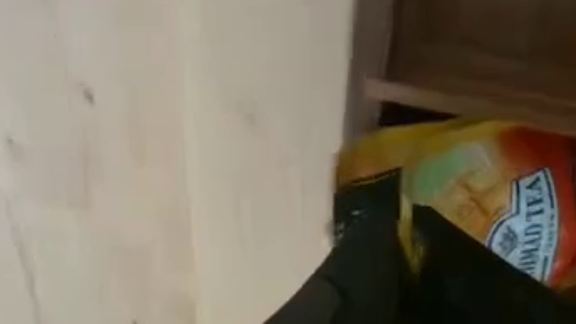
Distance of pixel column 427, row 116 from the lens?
0.114 m.
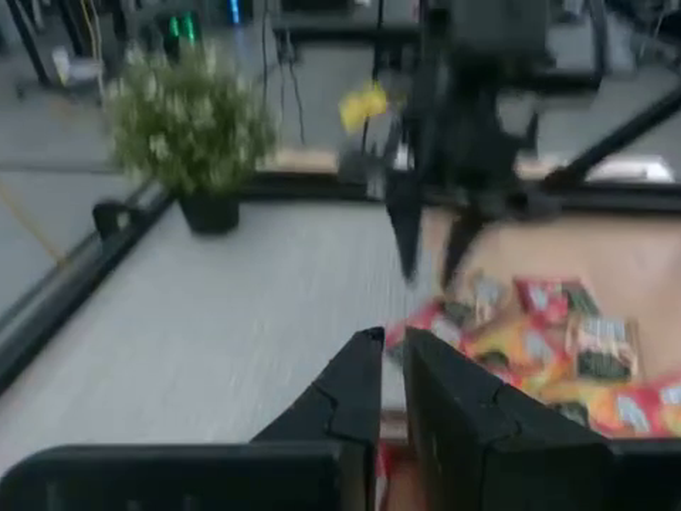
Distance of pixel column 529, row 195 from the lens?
0.361 m.
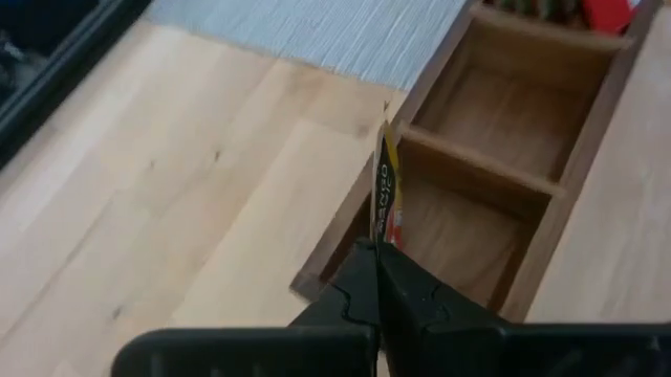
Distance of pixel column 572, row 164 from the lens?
0.130 m.
